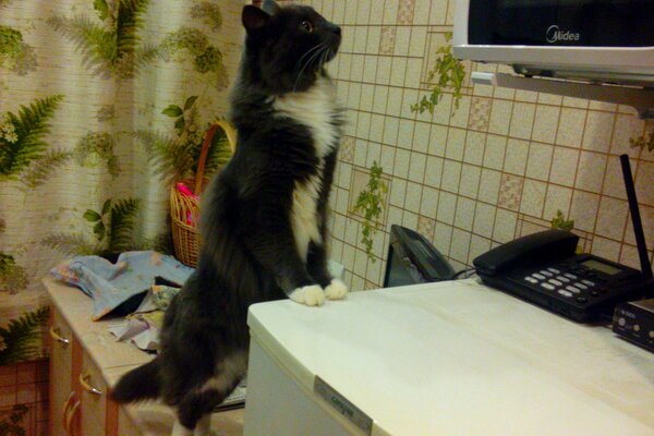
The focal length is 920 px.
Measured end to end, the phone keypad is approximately 0.4 feet.
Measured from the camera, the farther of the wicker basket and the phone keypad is the wicker basket.
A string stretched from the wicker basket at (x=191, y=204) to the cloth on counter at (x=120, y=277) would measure 0.7 feet.
